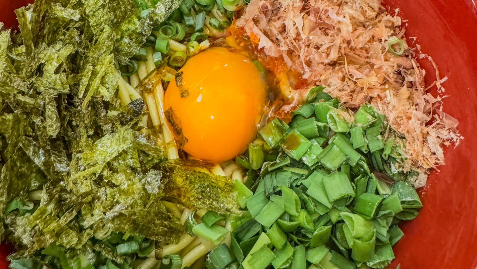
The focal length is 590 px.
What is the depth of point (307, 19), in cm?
20.6
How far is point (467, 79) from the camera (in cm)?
18.0
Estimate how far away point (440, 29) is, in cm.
18.8
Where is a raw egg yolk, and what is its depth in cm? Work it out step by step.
Location: (217, 104)
Opposite edges: (212, 161), (221, 47)
Size in the image = sqrt((221 - 212)^2 + (161 - 47)^2) = 114 px
Physical size: about 3.9 cm
Distance from the camera = focal length * physical size / size in the image = 590 * 3.9 / 114 = 20.2 cm
